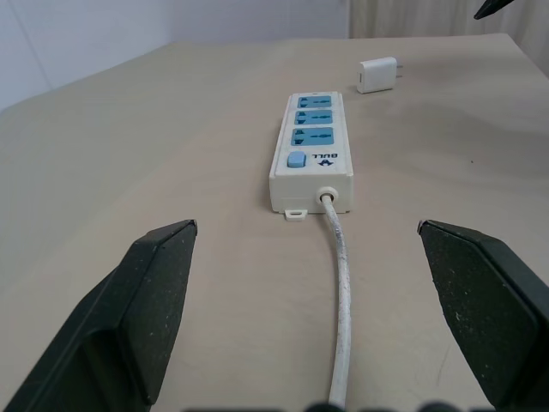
Where along the depth axis is the spot at [458, 172], counting from the camera?
Options: 10.3 inches | 15.3 inches | 4.7 inches | 7.0 inches
10.3 inches

Can you see whether the spot at [132, 222] or the spot at [455, 106] is farther from the camera?
Options: the spot at [455, 106] | the spot at [132, 222]
the spot at [455, 106]

i need the depth for the spot at [125, 281]
Options: 2.6 inches | 4.6 inches | 8.2 inches | 1.5 inches
2.6 inches

Relative to the camera, is the spot at [492, 325] farther off than the spot at [397, 166]?
Options: No | Yes
No

Depth estimate for the spot at [171, 258], please.
Options: 1.8 inches | 3.2 inches
3.2 inches

Checking: how far is the spot at [455, 106] from the spot at [397, 166]?
Options: 9.0 inches | 6.0 inches
6.0 inches

